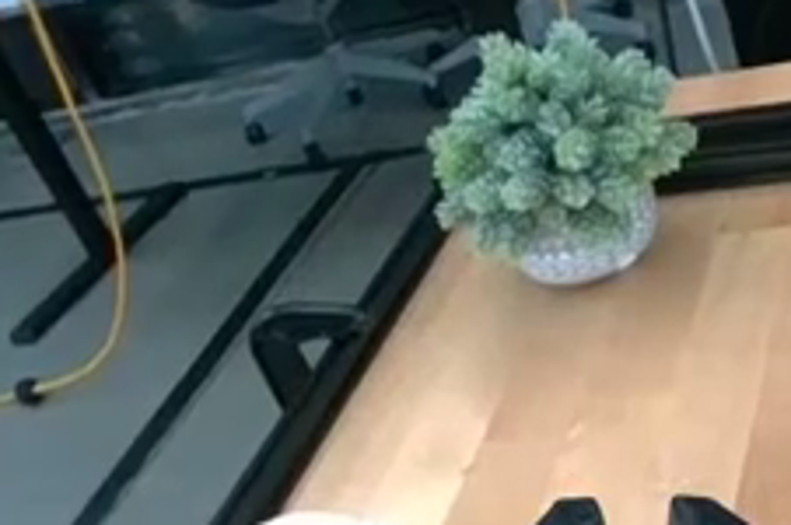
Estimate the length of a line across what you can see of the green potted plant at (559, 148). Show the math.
Physical size ≈ 12.6 cm
Opposite edges: (506, 256), (607, 53)
Size in pixels = √((607 - 506)² + (256 - 53)²) = 227 px
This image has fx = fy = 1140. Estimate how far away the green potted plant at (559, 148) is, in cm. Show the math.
Distance = focal length · physical size / size in pixels = 1140 · 12.6 / 227 = 63.3 cm
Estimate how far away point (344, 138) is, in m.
3.406
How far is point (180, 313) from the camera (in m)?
2.832
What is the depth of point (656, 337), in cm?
62.4
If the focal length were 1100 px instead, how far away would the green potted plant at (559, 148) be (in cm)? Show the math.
Distance = focal length · physical size / size in pixels = 1100 · 12.6 / 227 = 61.1 cm
